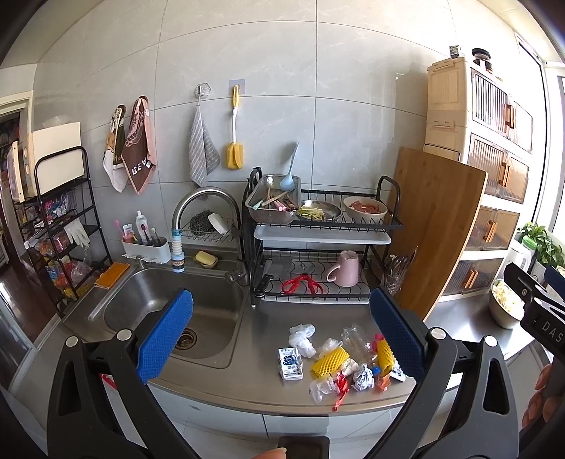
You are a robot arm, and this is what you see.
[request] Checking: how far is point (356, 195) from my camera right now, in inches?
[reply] 28.2 inches.
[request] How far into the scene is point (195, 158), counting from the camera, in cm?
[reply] 65.0 centimetres, roughly.
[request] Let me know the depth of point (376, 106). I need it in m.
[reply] Estimated at 0.589 metres.
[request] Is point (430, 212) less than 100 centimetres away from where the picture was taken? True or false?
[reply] true
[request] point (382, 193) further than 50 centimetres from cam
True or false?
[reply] true
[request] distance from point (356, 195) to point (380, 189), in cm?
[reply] Roughly 8.9 centimetres in a straight line.
